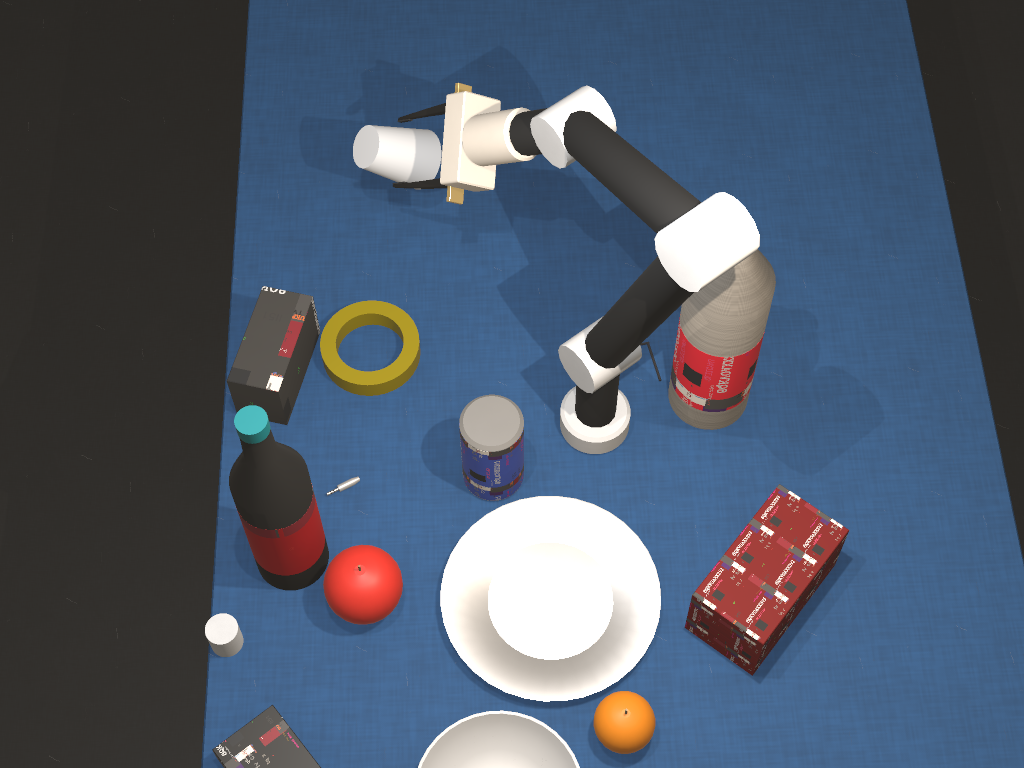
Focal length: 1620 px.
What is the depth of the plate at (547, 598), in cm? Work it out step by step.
True span ≈ 22.5 cm
Edge pixels: (441, 598), (660, 598)
Span in the image = 660 - 441 = 219 px
Distance = focal length * true span / span in the image = 1620 * 22.5 / 219 = 166.4 cm
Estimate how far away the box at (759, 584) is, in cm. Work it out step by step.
True span ≈ 17.4 cm
Edge pixels: (713, 647), (816, 508)
Span in the image = sqrt((816 - 713)^2 + (647 - 508)^2) = 173 px
Distance = focal length * true span / span in the image = 1620 * 17.4 / 173 = 162.9 cm
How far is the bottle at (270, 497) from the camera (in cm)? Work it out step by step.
True span ≈ 7.4 cm
Edge pixels: (236, 507), (312, 487)
Span in the image = sqrt((312 - 236)^2 + (507 - 487)^2) = 79 px
Distance = focal length * true span / span in the image = 1620 * 7.4 / 79 = 151.7 cm
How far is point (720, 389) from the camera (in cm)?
169.6
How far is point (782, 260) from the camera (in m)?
1.885
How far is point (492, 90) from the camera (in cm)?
201.5
